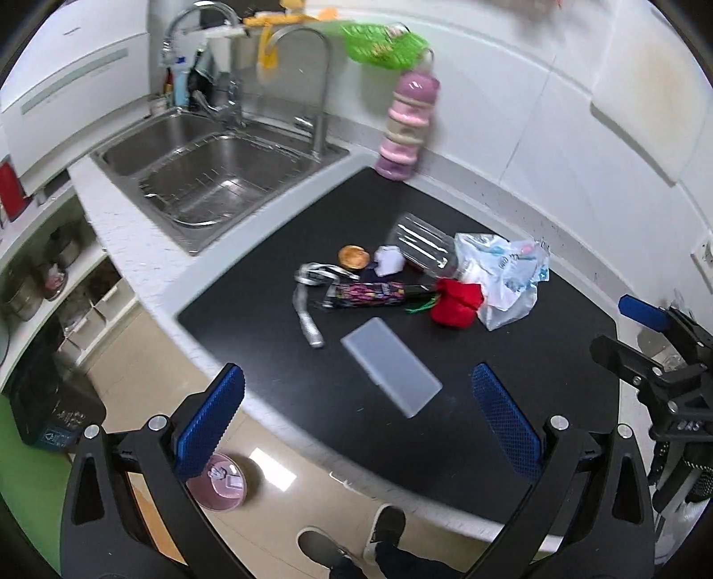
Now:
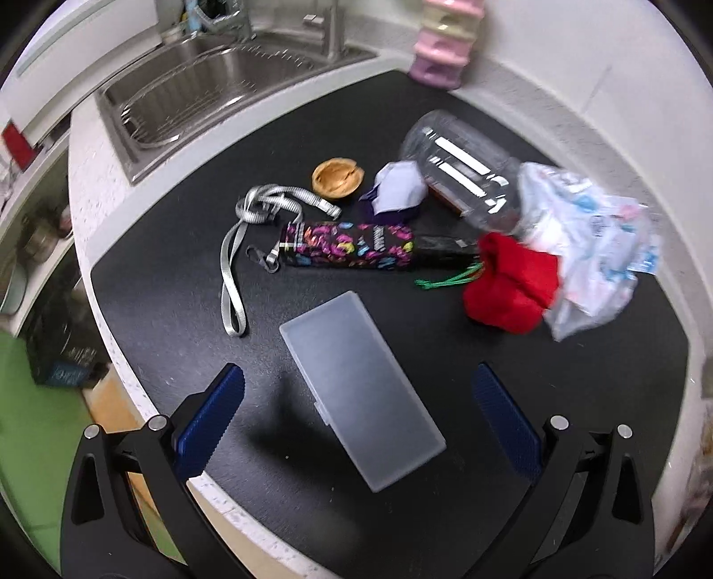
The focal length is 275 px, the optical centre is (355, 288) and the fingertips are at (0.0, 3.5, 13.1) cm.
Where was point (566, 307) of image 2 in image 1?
[490, 310]
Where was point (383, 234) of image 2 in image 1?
[388, 287]
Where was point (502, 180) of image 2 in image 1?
[443, 250]
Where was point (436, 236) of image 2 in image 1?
[413, 284]
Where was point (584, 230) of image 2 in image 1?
[495, 266]
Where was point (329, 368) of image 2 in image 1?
[374, 356]
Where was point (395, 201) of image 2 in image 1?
[390, 269]
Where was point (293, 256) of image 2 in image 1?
[341, 302]
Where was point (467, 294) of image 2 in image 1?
[435, 311]
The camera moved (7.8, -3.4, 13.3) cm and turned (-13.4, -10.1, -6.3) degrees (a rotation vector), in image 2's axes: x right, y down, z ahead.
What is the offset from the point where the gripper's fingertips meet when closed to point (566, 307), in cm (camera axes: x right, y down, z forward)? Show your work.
In image 1: (490, 310)
Lens distortion: large, but it mostly cancels out here
Corrected for the turn = (490, 310) rotated by (13.4, 10.1, 6.3) degrees = (557, 264)
Shift in y = 264 - 307 = -43 px
Pixels from centre = 264 - 288 = -24 px
Depth = (focal length · move down - pixels from centre · move ahead) / shift = (275 · (-3.4) - (-24) · 13.3) / (-43) = (-935 - (-319.2)) / (-43) = -615.8 / (-43) = 14.3 cm
Right of the camera ≈ 14.1 cm
Down from the camera ≈ 1.3 cm
Offset = (right, down, depth) - fingertips = (14.1, 1.3, 14.3) - (0.0, 3.5, 13.1) = (14.1, -2.2, 1.2) cm
Between the fingers? no
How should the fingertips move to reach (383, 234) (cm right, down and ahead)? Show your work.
In image 1: (388, 287)
Lens distortion: small
Corrected for the turn = (388, 287) rotated by (13.4, 10.1, 6.3) degrees = (444, 227)
Shift in x = 444 - 383 = 61 px
Pixels from centre = 444 - 355 = 89 px
Depth = (focal length · move right - pixels from centre · move ahead) / shift = (275 · 7.8 - 89 · 13.3) / 61 = (2145 - 1183.7) / 61 = 961.3 / 61 = 15.8 cm
Right of the camera = (x - centre x) · depth / focal length = (383 - 355) · 15.8 / 275 = 1.6 cm
Down from the camera = (y - centre y) · depth / focal length = (234 - 288) · 15.8 / 275 = -3.1 cm
Offset = (right, down, depth) - fingertips = (1.6, -3.1, 15.8) - (0.0, 3.5, 13.1) = (1.6, -6.6, 2.7) cm
Between the fingers? no
